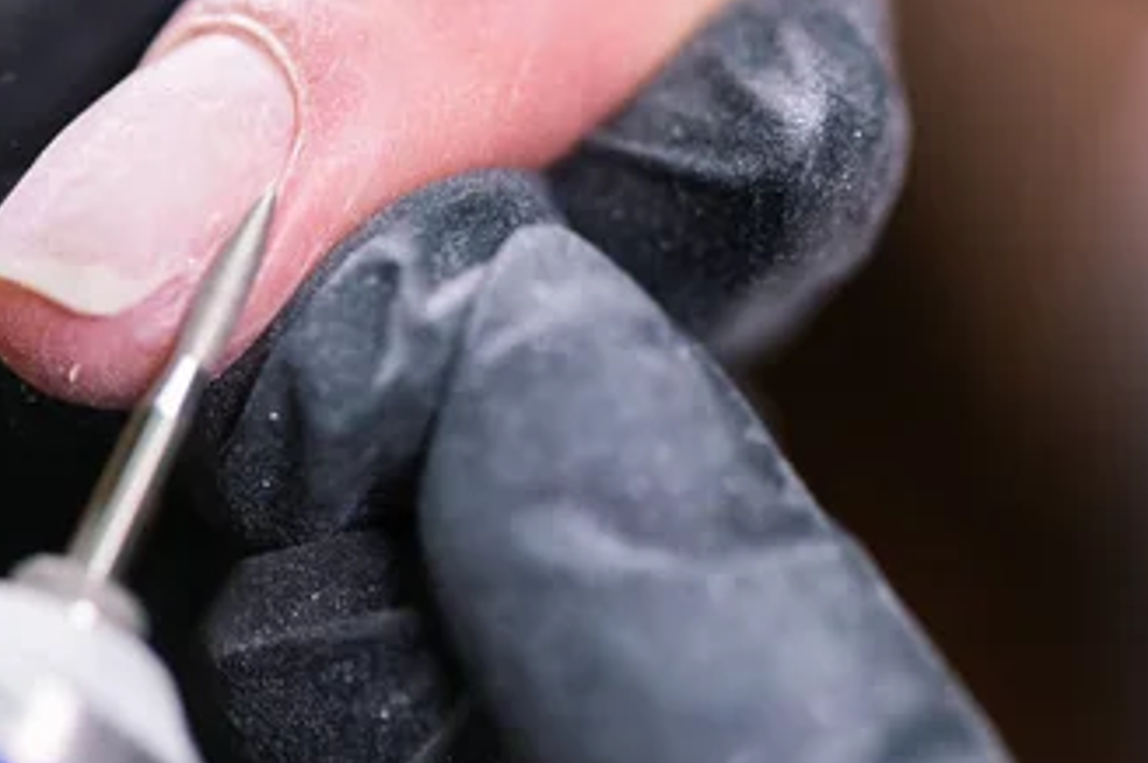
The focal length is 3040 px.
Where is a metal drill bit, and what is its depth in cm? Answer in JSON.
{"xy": [169, 404], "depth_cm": 11.1}
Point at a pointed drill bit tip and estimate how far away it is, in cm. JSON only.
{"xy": [229, 285], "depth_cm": 11.5}
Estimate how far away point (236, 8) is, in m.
0.128
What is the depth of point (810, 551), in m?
0.112
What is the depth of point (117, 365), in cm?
11.6
